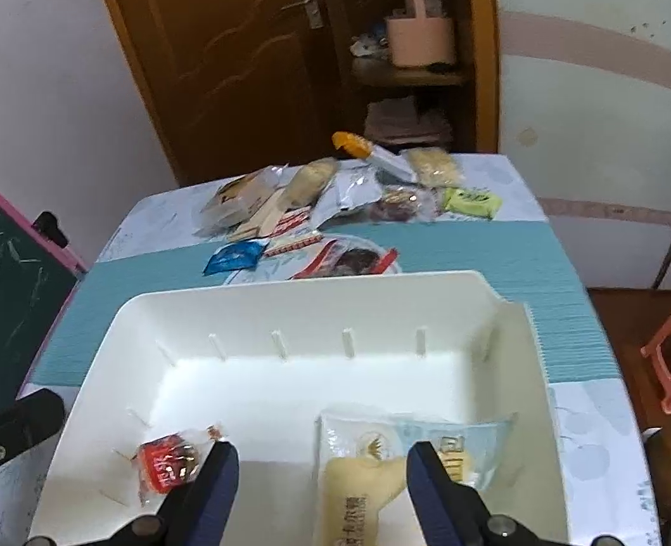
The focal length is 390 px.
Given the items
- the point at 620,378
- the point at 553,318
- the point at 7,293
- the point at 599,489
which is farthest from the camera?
the point at 7,293

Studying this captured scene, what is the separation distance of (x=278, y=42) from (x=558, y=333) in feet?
4.757

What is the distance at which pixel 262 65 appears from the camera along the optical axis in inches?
54.48

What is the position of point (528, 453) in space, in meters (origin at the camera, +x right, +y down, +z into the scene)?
(0.115, 0.099, 0.188)

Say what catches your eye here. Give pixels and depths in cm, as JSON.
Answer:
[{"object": "red packet", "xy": [169, 464], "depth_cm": 23.7}, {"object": "pale packet", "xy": [372, 515], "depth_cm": 19.8}]

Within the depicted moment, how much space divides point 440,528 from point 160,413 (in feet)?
0.988

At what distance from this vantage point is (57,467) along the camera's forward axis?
0.188 m

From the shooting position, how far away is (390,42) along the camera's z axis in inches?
36.33

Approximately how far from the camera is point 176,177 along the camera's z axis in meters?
1.736

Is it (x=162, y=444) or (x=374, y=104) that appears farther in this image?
(x=374, y=104)

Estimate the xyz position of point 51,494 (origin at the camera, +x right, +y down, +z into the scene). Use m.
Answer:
(-0.192, 0.137, 0.174)

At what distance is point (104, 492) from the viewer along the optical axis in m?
0.223

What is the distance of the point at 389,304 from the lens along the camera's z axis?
0.282 m

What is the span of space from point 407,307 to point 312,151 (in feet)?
4.844

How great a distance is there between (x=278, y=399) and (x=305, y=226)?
22.0 centimetres

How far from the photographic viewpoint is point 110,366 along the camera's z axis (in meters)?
0.265

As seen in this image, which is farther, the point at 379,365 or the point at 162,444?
the point at 379,365

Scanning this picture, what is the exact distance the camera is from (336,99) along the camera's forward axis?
1473 millimetres
